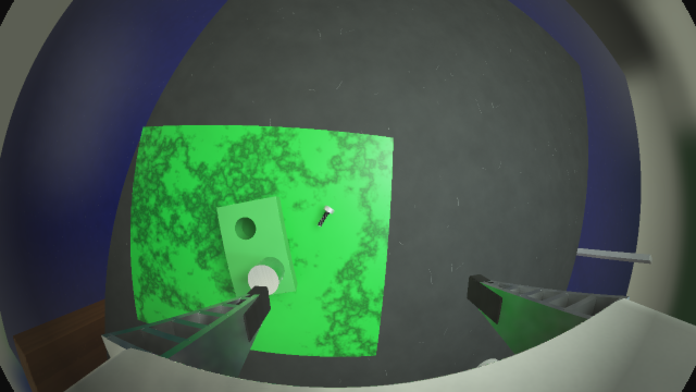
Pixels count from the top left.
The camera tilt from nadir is 8°.
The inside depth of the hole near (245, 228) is 0.03 m.
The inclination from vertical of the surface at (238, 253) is 90°.
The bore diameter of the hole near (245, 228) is 0.03 m.
